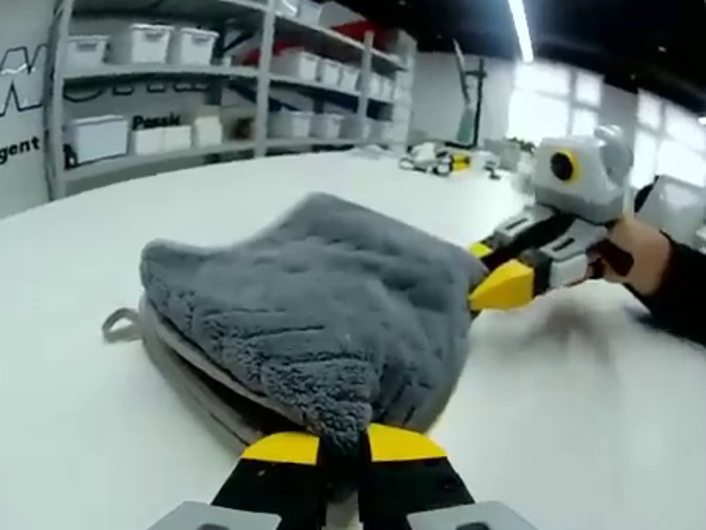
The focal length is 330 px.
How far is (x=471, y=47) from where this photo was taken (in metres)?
4.60

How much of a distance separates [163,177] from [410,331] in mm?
796

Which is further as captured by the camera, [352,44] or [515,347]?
[352,44]

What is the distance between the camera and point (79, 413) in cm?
12.5

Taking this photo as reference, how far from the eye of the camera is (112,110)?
5.904ft

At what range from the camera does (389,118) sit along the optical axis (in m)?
4.31

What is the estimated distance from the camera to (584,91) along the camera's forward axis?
394.1 cm

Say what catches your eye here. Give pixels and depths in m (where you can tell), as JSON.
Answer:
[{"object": "small loop tag", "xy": [116, 323], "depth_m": 0.203}, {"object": "grey fluffy towel", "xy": [302, 303]}]

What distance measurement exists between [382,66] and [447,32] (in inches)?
68.71

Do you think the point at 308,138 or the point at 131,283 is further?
the point at 308,138

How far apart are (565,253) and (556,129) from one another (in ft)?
18.91

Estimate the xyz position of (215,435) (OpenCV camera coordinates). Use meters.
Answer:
(-0.067, 0.083, 0.138)

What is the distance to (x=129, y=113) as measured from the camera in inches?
76.24

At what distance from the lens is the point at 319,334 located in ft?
0.39

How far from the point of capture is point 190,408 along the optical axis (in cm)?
15.0

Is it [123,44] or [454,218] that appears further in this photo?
[123,44]

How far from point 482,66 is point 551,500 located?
2401 mm

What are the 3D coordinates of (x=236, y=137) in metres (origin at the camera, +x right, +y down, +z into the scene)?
(-1.063, -1.189, 2.780)
